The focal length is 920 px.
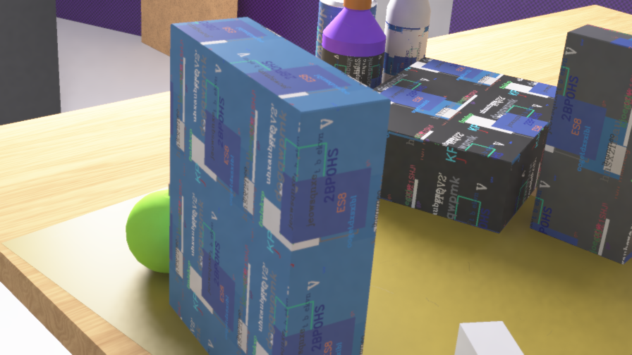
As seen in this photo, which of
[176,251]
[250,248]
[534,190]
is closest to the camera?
[250,248]

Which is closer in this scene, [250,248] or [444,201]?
[250,248]

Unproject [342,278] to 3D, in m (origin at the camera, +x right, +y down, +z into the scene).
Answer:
(0.015, 0.058, 0.527)

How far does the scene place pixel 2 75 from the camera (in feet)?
9.25

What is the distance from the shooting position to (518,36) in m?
1.41

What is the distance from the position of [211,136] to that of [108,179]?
0.33 m

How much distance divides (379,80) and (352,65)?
0.139 ft

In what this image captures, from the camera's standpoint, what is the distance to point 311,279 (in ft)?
1.69

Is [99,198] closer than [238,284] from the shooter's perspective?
No

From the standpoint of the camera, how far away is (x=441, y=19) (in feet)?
7.66

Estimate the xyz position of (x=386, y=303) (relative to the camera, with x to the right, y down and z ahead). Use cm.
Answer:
(5.4, 9.6, 70.3)

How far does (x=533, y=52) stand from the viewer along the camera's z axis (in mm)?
1340

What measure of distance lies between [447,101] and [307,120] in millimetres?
470

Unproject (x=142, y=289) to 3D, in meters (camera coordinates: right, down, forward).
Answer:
(-0.131, 0.084, 0.697)

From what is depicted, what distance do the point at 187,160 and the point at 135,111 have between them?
439 mm

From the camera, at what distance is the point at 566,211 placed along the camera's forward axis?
0.80 m

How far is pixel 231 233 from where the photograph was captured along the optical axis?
56.3 centimetres

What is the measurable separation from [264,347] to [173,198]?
0.14 metres

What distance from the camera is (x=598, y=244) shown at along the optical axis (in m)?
0.79

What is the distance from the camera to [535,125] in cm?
87.4

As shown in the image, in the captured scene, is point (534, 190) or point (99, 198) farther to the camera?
point (534, 190)

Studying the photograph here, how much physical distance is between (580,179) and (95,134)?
48.7 centimetres

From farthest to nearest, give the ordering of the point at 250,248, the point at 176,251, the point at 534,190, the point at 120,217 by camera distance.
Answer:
the point at 534,190 → the point at 120,217 → the point at 176,251 → the point at 250,248
